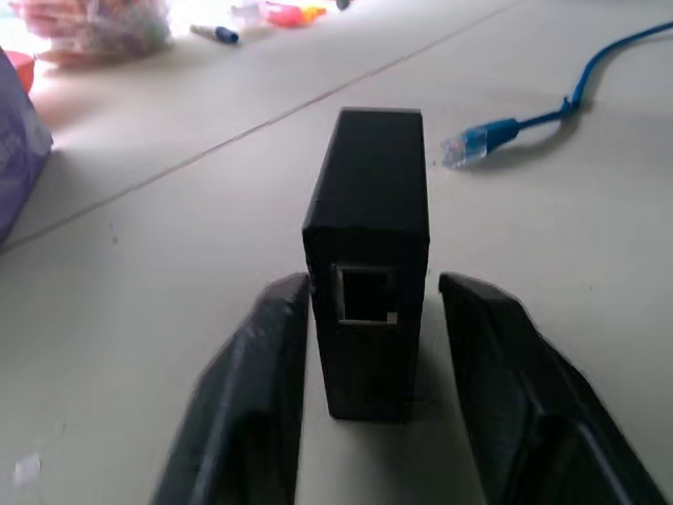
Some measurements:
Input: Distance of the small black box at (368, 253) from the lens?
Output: about 7.9cm
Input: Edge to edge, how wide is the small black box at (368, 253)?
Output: about 2.3cm
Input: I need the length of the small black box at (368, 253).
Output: about 8.2cm
